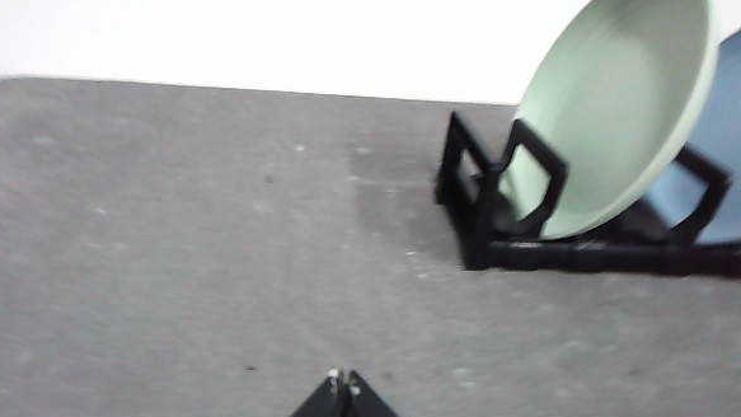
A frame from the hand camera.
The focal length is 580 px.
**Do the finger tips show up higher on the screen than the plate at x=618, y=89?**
No.

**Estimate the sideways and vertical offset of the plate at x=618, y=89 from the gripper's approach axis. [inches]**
The alignment correction needed for the plate at x=618, y=89 in the tool frame is 8.0 inches right and 1.9 inches up.

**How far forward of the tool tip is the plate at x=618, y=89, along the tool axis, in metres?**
The plate at x=618, y=89 lies ahead of the gripper tips, along the gripper axis, by 0.337 metres.

